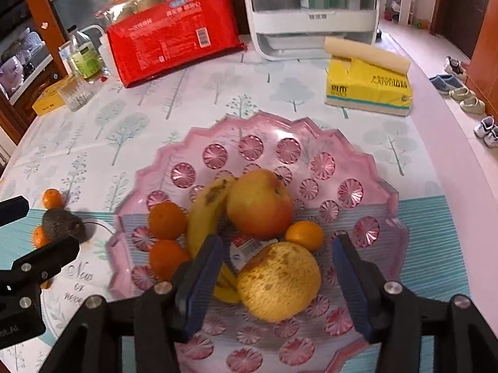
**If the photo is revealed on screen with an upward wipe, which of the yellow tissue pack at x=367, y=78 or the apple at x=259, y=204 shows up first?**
the apple

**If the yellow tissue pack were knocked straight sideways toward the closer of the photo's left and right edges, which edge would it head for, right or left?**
right

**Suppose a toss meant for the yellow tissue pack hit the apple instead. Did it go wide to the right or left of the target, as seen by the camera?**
left

